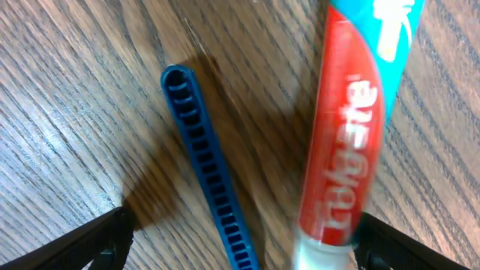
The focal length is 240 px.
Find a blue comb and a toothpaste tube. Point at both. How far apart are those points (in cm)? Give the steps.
Blue comb: pixel (206, 176), depth: about 8.3 cm
Toothpaste tube: pixel (349, 142), depth: about 7.7 cm
Offset across the image: about 4.7 cm
Depth offset = 8.3 - 7.7 = 0.6 cm
Distance = sqrt(offset across the image^2 + depth offset^2) = sqrt(4.7^2 + 0.6^2) = 4.7 cm
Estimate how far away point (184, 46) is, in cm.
7.9
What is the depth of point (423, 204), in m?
0.11
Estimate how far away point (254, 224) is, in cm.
10.2
